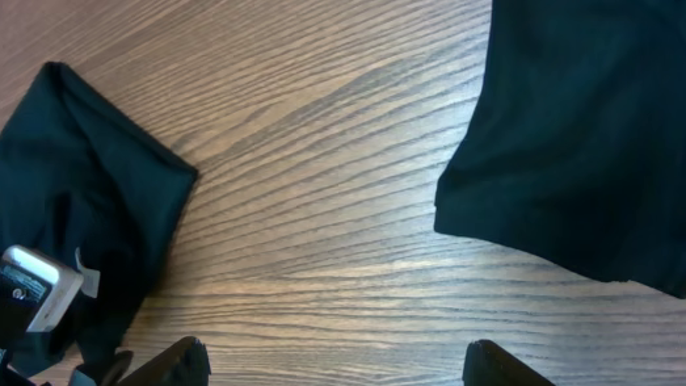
(1) How far should the hand move laterally to line up with the black cloth @ x=85, y=187 (meters)?
Solution: left: 0.214 m
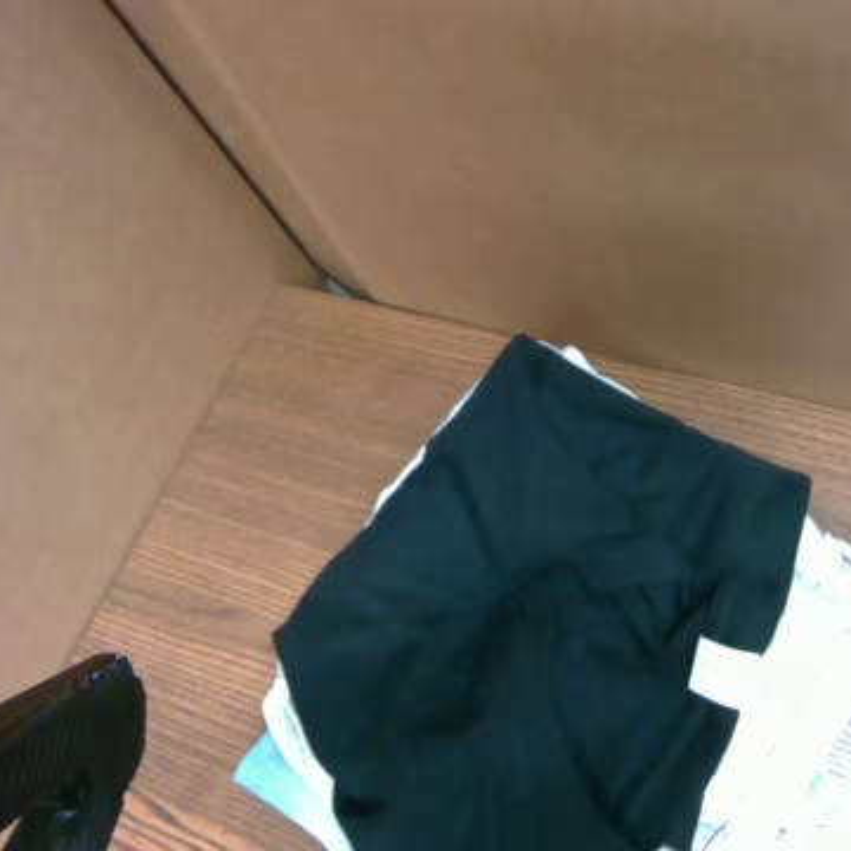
(2) How far should the hand move laterally to line up with the black garment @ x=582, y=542 (meters)?
Solution: right: 0.035 m
